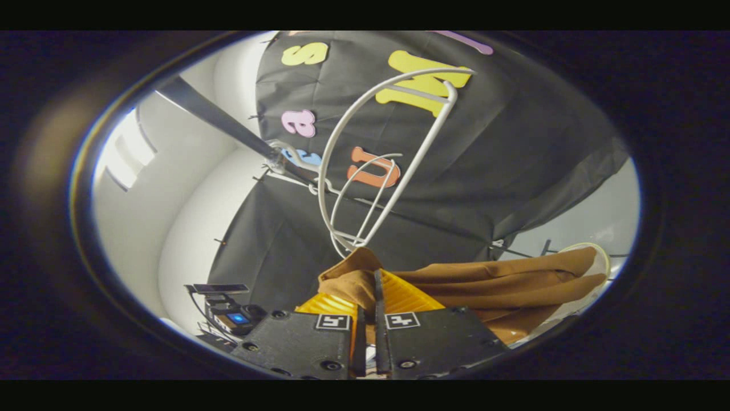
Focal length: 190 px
the spot at pixel (466, 232) depth value (mm) = 1120
true distance the spot at pixel (345, 206) to the spot at pixel (505, 142) (mm) = 930
closer: the spot at pixel (494, 184) or the spot at pixel (489, 252) = spot at pixel (494, 184)
the spot at pixel (505, 142) z distance from camera (mm) = 602
the spot at pixel (345, 206) depth (mm) = 1025
